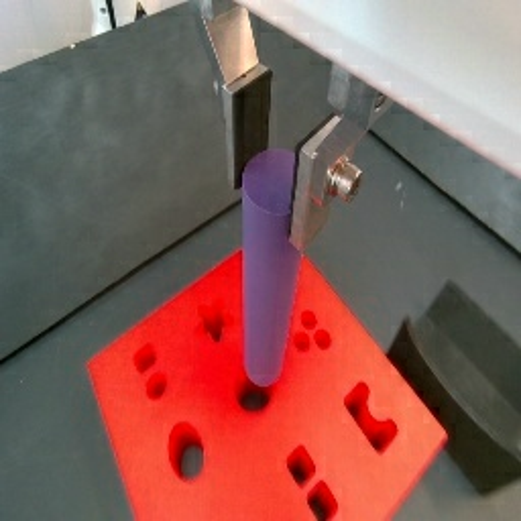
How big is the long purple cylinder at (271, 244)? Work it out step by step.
Real size ~ 14.7 cm
Opposite edges: (271, 151), (271, 383)
Size in pixels = 383 - 151 = 232 px
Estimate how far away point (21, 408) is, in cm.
32.8
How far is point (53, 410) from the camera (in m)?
0.327
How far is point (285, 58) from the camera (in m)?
0.495
